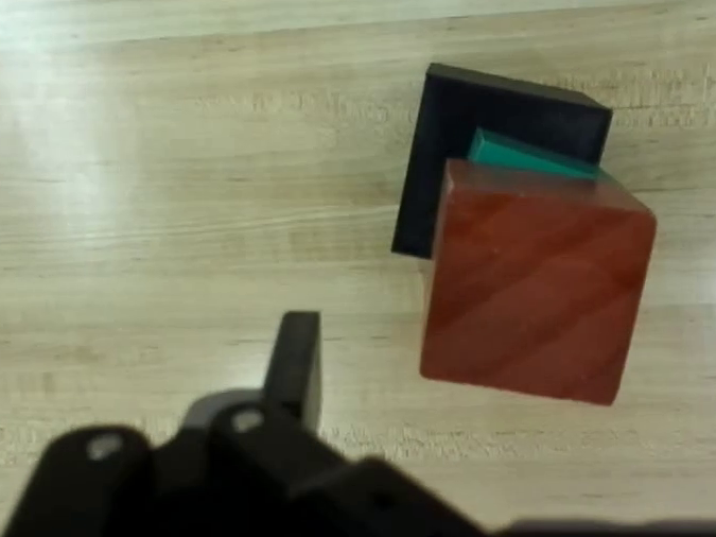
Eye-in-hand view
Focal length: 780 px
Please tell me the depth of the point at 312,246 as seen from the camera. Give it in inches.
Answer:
14.3 inches
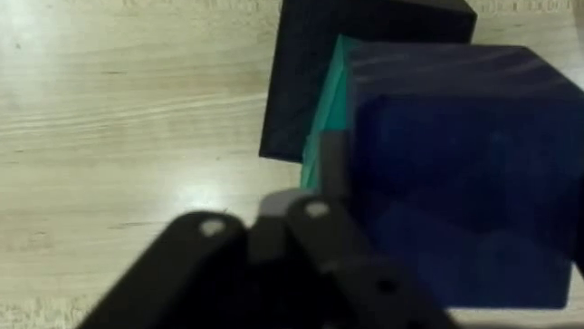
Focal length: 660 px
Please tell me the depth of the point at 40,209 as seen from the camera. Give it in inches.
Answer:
13.7 inches
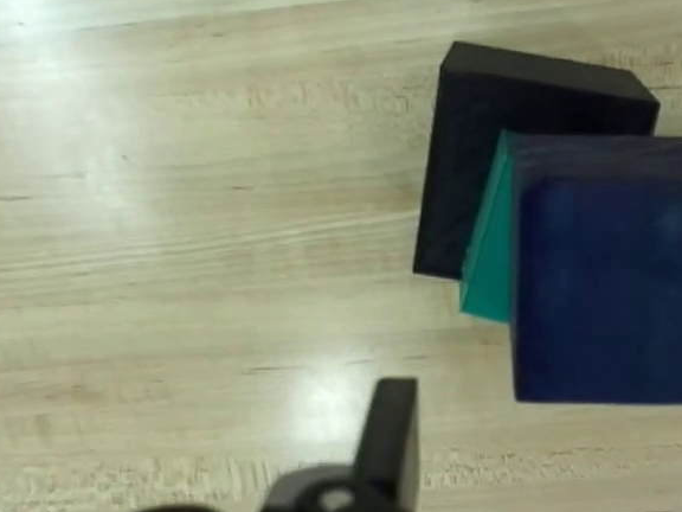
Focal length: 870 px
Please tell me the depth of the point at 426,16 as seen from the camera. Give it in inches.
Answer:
12.7 inches
